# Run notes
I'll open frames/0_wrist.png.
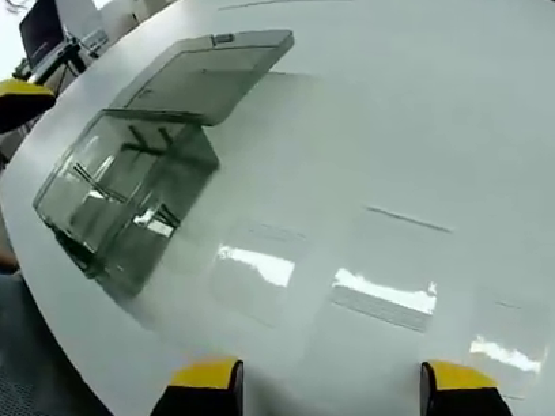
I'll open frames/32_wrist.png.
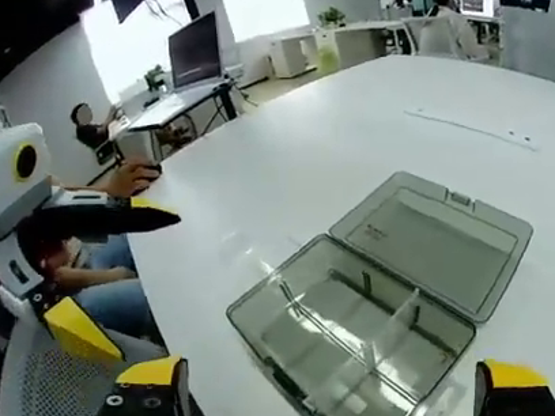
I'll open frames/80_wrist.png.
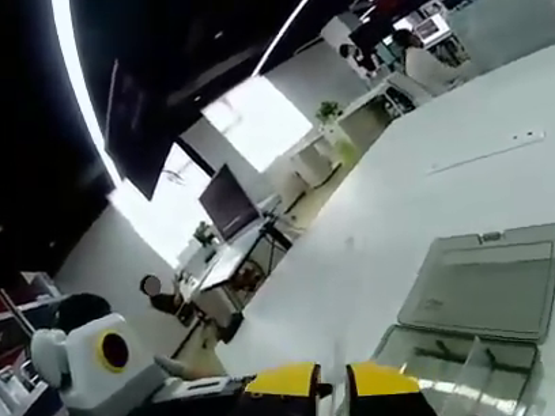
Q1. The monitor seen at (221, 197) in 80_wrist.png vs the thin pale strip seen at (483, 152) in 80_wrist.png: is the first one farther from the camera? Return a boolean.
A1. true

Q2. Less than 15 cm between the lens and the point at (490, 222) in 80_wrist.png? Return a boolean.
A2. false

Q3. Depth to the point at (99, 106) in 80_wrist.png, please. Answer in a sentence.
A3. The point at (99, 106) in 80_wrist.png has a depth from the camera of 258.2 cm.

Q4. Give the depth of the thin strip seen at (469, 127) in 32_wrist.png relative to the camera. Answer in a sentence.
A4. The distance from the camera to the thin strip seen at (469, 127) in 32_wrist.png is 42.4 cm.

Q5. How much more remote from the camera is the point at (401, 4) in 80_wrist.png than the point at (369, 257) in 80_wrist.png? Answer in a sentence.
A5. Relative to the point at (369, 257) in 80_wrist.png, the point at (401, 4) in 80_wrist.png is further back by 160.3 cm.

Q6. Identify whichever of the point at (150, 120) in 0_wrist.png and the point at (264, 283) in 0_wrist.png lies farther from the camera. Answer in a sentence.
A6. For the point at (150, 120) in 0_wrist.png versus the point at (264, 283) in 0_wrist.png, the deeper object is the point at (150, 120) in 0_wrist.png.

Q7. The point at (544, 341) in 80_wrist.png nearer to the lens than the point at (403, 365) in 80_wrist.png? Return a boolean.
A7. true

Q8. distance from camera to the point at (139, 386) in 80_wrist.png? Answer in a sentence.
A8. The distance between the lens and the point at (139, 386) in 80_wrist.png is 15.0 cm.

